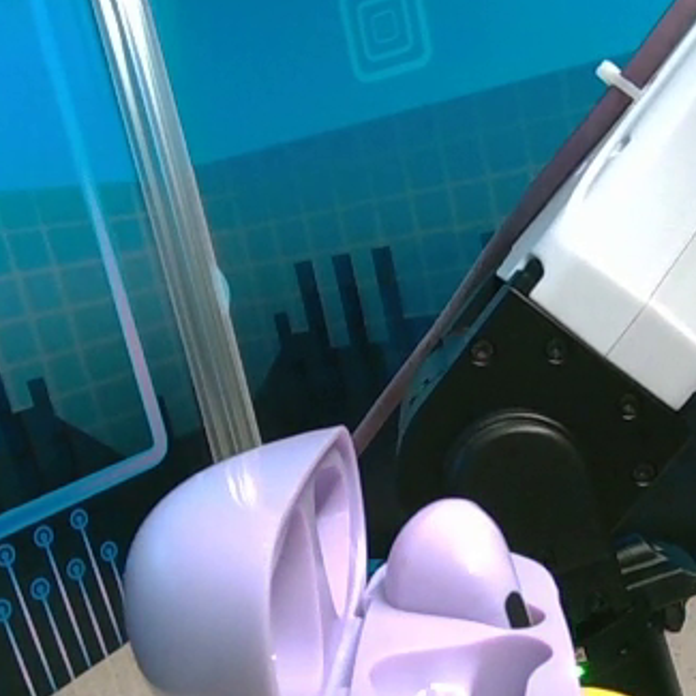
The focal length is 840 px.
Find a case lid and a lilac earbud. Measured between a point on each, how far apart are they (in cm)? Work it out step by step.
Case lid: at (245, 577), depth ≈ 6.0 cm
Lilac earbud: at (448, 568), depth ≈ 8.2 cm
Gap in the image plane ≈ 1.5 cm
Depth gap = 8.2 - 6.0 = 2.2 cm
Total distance = √(gap in the image plane² + depth gap²) = √(1.5² + 2.2²) = 2.7 cm
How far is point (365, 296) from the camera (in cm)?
77.0
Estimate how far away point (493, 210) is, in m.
0.694
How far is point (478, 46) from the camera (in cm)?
65.6
